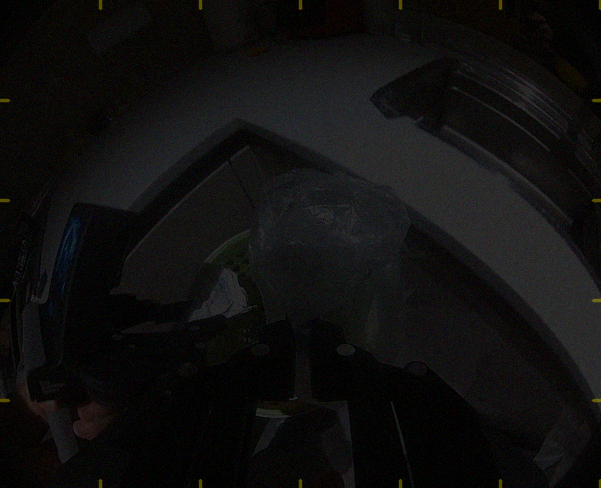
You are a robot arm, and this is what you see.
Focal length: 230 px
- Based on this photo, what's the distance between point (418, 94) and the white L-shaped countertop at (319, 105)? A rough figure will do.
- approx. 19 cm
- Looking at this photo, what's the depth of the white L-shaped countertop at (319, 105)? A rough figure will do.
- approx. 22 cm
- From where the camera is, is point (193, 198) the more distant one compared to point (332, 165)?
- yes
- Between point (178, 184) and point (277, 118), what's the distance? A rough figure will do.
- approx. 14 cm
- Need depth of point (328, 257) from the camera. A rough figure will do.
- approx. 9 cm
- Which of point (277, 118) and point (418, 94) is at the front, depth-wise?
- point (277, 118)
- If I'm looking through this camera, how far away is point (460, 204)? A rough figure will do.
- approx. 14 cm
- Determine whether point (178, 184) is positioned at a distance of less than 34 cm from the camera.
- yes
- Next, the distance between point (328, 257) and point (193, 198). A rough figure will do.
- approx. 25 cm
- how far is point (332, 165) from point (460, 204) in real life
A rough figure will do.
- approx. 11 cm
